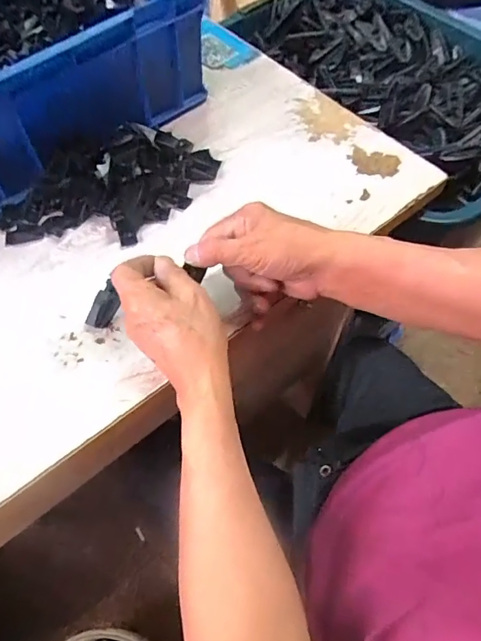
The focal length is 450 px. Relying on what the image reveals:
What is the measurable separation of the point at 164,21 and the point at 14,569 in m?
0.991

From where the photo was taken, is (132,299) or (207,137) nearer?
(132,299)

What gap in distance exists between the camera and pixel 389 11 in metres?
0.842

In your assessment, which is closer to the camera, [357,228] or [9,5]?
[357,228]

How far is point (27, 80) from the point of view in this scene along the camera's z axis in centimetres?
44.4

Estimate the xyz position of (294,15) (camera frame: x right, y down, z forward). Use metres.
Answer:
(0.085, -0.486, 0.806)

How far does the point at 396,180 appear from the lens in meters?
0.535

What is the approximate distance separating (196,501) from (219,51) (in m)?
0.617

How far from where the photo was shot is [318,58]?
2.549 ft

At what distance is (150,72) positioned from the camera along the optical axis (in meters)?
0.541

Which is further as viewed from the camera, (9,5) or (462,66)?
(462,66)

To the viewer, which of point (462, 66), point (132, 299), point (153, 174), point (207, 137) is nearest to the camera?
point (132, 299)

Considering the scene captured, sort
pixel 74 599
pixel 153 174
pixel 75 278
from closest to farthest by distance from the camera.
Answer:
pixel 75 278, pixel 153 174, pixel 74 599

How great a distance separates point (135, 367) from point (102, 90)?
30.1 cm

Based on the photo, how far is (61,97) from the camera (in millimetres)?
474

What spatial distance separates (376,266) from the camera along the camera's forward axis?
363mm

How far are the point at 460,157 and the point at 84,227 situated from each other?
19.20 inches

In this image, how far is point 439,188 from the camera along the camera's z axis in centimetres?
52.6

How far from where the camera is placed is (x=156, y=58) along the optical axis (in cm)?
53.5

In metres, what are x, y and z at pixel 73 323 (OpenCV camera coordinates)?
(-0.163, 0.006, 0.434)

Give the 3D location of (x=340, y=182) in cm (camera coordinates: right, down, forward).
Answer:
(11.0, -14.8, 53.0)

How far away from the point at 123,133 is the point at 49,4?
211 millimetres

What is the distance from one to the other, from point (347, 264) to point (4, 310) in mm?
328
